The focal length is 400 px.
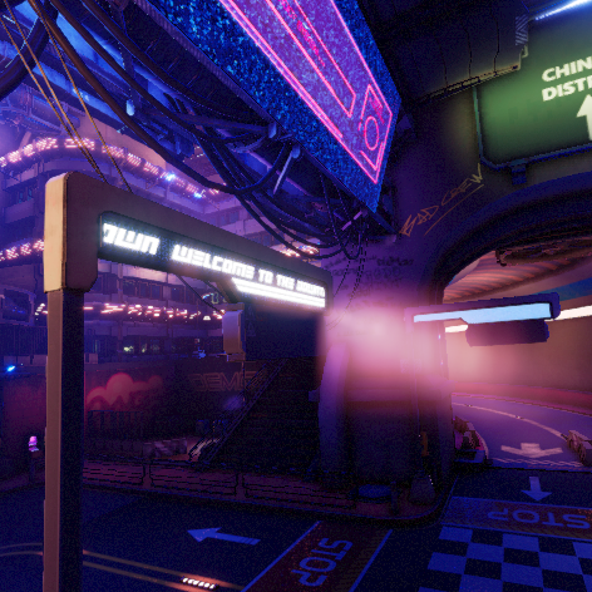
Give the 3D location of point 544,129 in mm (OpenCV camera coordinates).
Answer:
(9698, -6423, 15142)

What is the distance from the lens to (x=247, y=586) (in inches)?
402

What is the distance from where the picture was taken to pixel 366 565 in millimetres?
10670

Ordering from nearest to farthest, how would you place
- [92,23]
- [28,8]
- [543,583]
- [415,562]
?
1. [92,23]
2. [28,8]
3. [543,583]
4. [415,562]

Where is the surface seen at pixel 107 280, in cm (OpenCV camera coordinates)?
(-1424, -112, 3179)

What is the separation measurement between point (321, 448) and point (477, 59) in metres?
16.2

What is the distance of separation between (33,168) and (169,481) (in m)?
27.6

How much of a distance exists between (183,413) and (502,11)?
33.1 metres

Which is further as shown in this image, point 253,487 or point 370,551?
point 253,487

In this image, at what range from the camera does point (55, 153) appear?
32154 mm

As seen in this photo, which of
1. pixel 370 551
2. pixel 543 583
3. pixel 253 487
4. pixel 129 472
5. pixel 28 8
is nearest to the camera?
pixel 28 8

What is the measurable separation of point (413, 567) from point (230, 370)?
23.8 meters

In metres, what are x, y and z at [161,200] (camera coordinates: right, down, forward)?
(-11.96, -8.55, 37.46)

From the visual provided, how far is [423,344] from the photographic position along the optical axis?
56.7 feet

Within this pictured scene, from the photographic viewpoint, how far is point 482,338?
46.1 feet

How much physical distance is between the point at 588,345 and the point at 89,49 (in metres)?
38.0

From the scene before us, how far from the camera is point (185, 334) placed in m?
37.3

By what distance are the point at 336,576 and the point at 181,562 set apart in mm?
4720

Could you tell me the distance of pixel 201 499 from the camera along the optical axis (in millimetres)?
16825

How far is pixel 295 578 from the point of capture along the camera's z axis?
10.3 m

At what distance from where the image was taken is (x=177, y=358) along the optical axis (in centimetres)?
3613

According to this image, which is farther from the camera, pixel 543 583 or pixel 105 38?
pixel 543 583

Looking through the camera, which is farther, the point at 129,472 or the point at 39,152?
the point at 39,152
